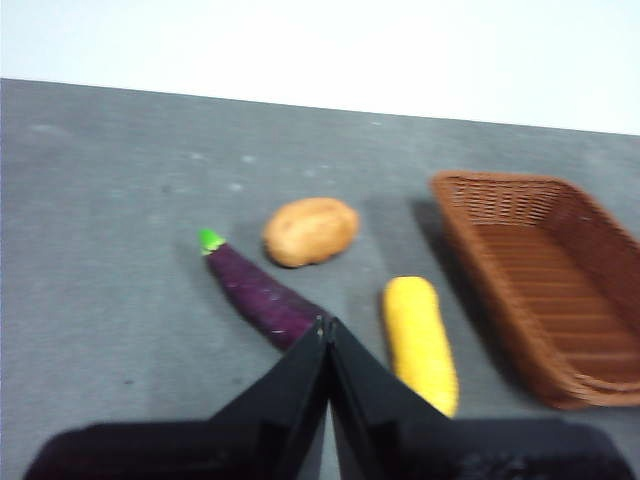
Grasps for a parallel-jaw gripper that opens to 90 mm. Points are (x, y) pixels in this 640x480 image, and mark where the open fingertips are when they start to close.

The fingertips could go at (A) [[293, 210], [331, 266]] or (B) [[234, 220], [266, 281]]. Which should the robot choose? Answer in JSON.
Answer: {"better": "A", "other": "misses"}

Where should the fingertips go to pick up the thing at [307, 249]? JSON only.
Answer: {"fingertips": [[266, 217], [327, 264]]}

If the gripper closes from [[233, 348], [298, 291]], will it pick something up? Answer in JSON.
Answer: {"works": true}

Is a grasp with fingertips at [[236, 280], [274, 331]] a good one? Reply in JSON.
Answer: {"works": false, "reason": "too_narrow"}

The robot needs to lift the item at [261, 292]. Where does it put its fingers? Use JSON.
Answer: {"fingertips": [[229, 345], [307, 295]]}

